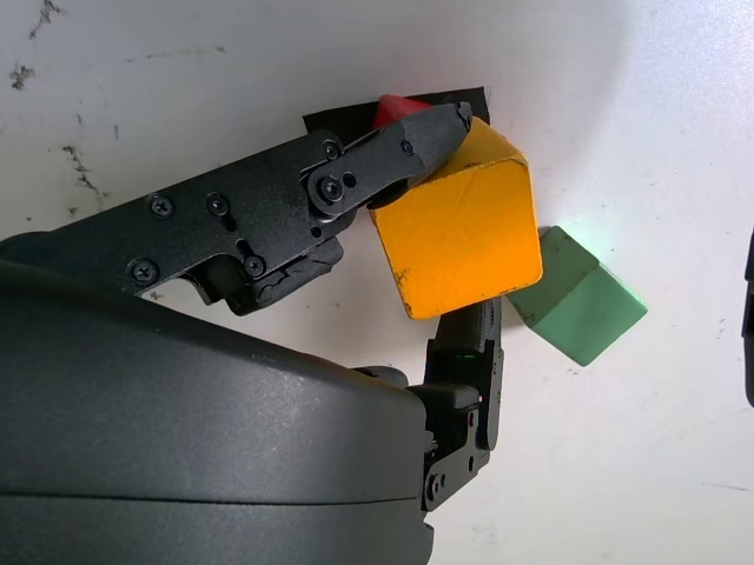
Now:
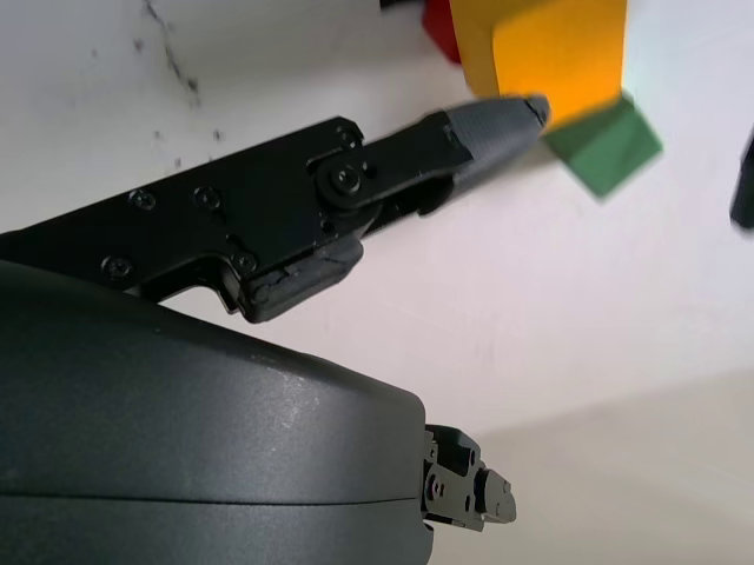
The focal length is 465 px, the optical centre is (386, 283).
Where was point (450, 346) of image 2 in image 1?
[441, 528]
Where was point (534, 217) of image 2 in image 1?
[518, 379]
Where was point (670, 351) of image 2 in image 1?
[724, 540]
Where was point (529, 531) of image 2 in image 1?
out of view
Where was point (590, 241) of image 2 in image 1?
[590, 407]
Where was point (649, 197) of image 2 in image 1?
[651, 356]
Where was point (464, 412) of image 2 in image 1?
out of view
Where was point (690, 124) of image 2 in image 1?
[680, 278]
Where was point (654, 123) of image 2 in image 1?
[637, 278]
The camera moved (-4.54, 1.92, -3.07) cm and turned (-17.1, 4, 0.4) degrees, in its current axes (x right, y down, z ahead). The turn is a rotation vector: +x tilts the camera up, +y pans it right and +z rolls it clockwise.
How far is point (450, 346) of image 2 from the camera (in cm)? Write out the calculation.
In image 1: (441, 528)
Lens distortion: small
Corrected for the turn = (441, 528) rotated by (17.1, -4, -0.4) degrees = (405, 370)
Disparity in x = 405 - 450 = -45 px
Pixels from centre = 405 - 386 = 19 px
Depth = (focal length * move right - pixels from centre * move ahead) / disparity = (465 * (-4.54) - 19 * (-3.07)) / (-45) = (-2111.1 - (-58.33)) / (-45) = -2052.77 / (-45) = 45.6 cm
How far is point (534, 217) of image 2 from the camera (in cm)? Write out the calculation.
In image 1: (518, 379)
Lens distortion: small
Corrected for the turn = (518, 379) rotated by (17.1, -4, -0.4) degrees = (482, 237)
Disparity in x = 482 - 534 = -52 px
Pixels from centre = 482 - 386 = 96 px
Depth = (focal length * move right - pixels from centre * move ahead) / disparity = (465 * (-4.54) - 96 * (-3.07)) / (-52) = (-2111.1 - (-294.72)) / (-52) = -1816.38 / (-52) = 34.9 cm
